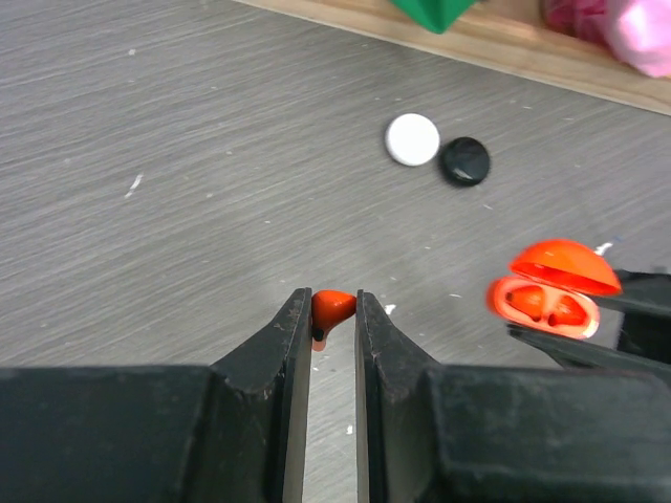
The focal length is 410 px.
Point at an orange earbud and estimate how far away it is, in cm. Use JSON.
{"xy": [527, 299], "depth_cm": 18.0}
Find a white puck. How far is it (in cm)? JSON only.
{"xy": [413, 136], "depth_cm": 37.8}
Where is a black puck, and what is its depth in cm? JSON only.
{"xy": [464, 159], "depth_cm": 38.1}
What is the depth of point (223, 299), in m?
0.34
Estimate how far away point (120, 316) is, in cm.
32.0
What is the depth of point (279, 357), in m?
0.09
